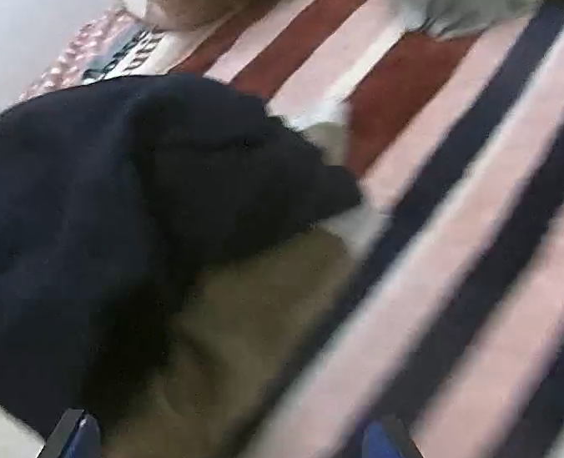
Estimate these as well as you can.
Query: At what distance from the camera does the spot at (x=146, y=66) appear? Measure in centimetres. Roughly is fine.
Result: 68
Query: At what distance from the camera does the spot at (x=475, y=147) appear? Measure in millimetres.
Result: 324
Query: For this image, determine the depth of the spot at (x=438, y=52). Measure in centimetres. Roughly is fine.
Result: 40
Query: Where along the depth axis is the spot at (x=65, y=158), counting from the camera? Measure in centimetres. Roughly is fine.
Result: 27
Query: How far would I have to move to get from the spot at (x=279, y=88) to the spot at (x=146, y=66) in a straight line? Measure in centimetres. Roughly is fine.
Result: 29
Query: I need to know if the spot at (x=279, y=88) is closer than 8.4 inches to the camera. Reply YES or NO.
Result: NO
